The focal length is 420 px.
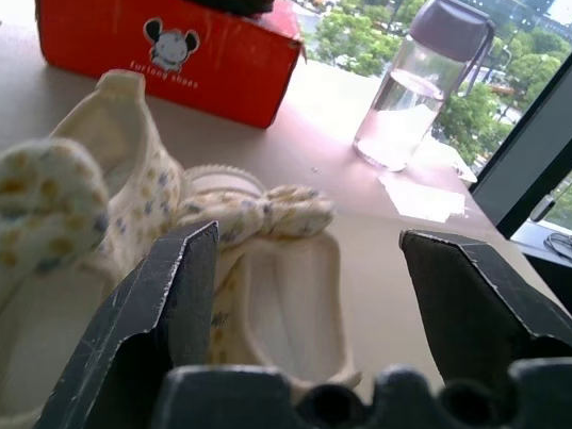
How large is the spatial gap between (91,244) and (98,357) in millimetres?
68

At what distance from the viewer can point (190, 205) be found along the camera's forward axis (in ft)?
0.627

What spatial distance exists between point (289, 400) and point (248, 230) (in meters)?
0.131

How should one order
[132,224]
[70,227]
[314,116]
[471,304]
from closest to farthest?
[471,304]
[70,227]
[132,224]
[314,116]

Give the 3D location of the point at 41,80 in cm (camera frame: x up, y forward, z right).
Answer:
(11.3, 34.9, -20.5)

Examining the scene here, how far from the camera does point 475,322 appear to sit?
73 millimetres

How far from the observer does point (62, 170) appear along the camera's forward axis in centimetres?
11.3

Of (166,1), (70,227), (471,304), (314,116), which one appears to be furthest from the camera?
(314,116)

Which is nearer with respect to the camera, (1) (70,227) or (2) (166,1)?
(1) (70,227)

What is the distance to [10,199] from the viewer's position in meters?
0.113

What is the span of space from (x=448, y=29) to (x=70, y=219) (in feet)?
1.248

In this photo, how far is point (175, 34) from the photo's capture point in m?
0.347

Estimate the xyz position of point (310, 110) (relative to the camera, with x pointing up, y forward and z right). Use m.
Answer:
(0.131, 0.529, 0.031)

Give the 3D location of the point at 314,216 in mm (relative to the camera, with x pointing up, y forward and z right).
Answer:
(-1, 196, 13)

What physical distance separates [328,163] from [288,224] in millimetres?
255

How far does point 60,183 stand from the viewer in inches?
4.45

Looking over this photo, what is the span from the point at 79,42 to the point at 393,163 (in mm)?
320

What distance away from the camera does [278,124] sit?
18.22 inches

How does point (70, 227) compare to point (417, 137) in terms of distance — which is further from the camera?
point (417, 137)

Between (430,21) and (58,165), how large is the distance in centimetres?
37.5

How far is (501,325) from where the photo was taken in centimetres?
6.7

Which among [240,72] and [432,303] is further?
[240,72]

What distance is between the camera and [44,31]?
336 millimetres
